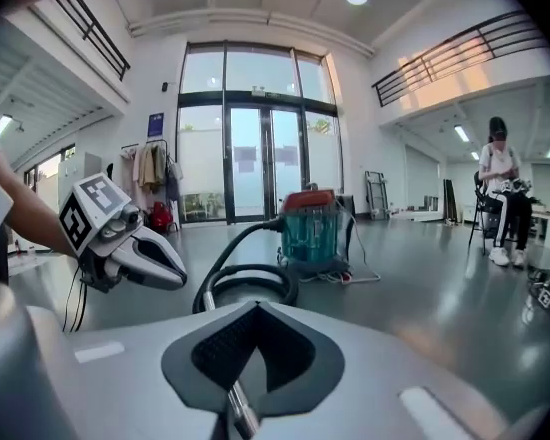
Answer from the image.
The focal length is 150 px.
sensor-to-vacuum @ (315, 229) distance (feet): 2.2
estimated depth of point (344, 101) (feet): 9.5
farther from camera (point (227, 285) vs point (354, 123)): point (354, 123)
distance from the vacuum @ (315, 229) to point (354, 123) (feet): 11.9
